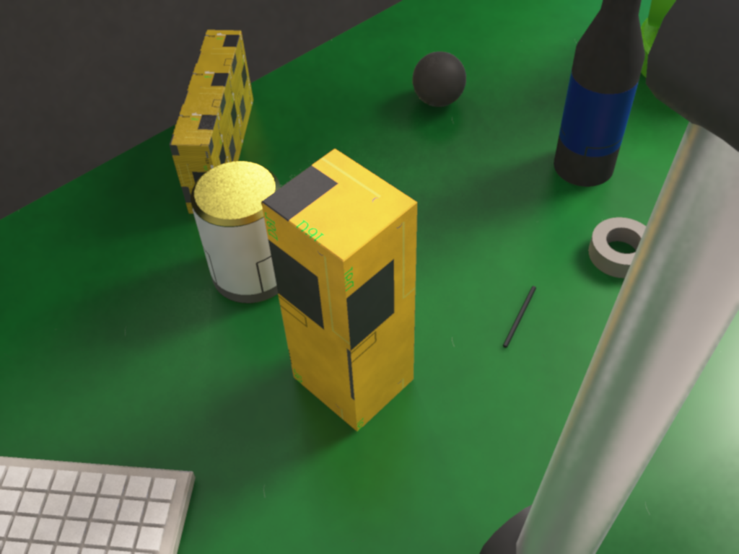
Q1. How do the spot at (45, 17) and the box located at (346, 283) compare, which is closer to the camera? Return JSON.
A1. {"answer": "box located at (346, 283)"}

Q2. Is distance camera to the can located at (236, 229) smaller than 99 cm? Return JSON.
A2. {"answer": true}

Q3. Which is nearer to the camera, would you say: the spot at (715, 119) or the ball located at (439, 78)? Return JSON.
A3. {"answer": "spot at (715, 119)"}

Q4. distance the ball located at (439, 78) and the box located at (346, 283)
(in cm) Return JSON.
A4. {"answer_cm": 41.5}

Q5. The spot at (274, 330) is how far from the camera? (in cm) Return JSON.
A5. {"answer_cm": 73.2}

Q6. dist the spot at (329, 428) to the can located at (236, 229)? (in cm) Return JSON.
A6. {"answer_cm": 17.5}

Q7. Given the spot at (245, 114) and the spot at (63, 333), return the one closer to the camera. Return JSON.
A7. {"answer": "spot at (63, 333)"}

